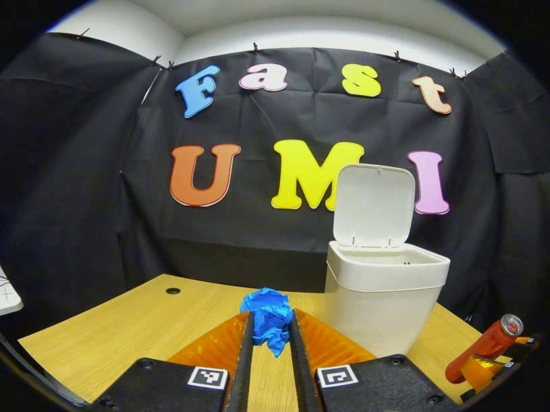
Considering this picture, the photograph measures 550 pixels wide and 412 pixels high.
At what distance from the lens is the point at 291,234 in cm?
74.9

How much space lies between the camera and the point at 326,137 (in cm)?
78.4

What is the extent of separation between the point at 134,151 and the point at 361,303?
1.027 metres

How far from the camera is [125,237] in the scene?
755 mm

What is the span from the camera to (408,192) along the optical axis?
0.410 metres

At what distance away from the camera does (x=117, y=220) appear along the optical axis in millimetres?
755

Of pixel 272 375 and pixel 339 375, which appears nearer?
pixel 339 375

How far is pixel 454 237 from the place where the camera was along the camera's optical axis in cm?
63.0

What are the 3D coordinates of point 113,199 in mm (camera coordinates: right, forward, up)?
(-696, 740, 48)

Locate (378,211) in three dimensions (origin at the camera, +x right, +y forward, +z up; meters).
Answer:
(0.221, 0.423, -0.009)

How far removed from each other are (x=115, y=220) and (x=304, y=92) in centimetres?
101.8

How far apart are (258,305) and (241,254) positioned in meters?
0.621

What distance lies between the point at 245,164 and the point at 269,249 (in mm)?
363

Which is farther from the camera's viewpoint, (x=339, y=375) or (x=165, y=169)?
(x=165, y=169)

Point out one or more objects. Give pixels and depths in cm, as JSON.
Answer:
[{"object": "bin", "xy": [387, 299], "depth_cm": 23.3}]

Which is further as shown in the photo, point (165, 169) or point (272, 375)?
point (165, 169)

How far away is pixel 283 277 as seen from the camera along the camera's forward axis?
726 mm

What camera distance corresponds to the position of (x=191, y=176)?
30.87 inches
